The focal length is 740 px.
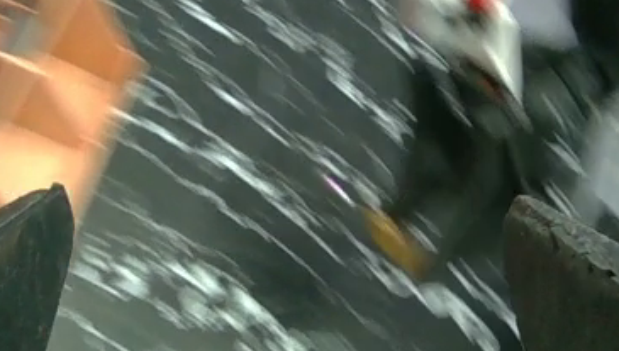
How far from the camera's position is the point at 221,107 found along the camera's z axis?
0.601m

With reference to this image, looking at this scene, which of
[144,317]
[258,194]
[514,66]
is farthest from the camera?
[258,194]

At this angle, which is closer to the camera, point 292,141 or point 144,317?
point 144,317

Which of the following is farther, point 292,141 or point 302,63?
point 302,63

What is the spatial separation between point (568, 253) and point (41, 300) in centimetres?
9.1

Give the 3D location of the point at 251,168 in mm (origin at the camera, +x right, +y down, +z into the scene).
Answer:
(-46, -6, 589)

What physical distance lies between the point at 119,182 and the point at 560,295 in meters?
0.443

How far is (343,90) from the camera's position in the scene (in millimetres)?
681

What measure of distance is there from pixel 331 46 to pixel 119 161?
261 millimetres

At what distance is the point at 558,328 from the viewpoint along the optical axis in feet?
0.387

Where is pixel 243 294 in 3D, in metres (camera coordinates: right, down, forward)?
(-0.048, 0.084, 0.534)

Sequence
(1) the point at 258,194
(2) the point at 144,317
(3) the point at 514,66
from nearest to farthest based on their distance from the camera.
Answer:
(3) the point at 514,66
(2) the point at 144,317
(1) the point at 258,194

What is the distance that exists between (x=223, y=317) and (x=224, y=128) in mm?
157

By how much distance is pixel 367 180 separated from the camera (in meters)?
0.643

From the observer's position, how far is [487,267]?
66.8cm

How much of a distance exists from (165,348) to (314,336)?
0.115 m

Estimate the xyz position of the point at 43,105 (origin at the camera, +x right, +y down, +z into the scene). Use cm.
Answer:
(-16.6, -4.4, 45.0)

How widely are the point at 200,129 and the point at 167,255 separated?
11.2 centimetres

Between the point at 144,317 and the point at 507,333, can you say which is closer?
the point at 144,317

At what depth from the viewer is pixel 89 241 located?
0.492 m

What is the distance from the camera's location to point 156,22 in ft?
1.994

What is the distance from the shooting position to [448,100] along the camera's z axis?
0.451 meters

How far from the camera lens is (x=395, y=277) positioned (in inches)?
24.00
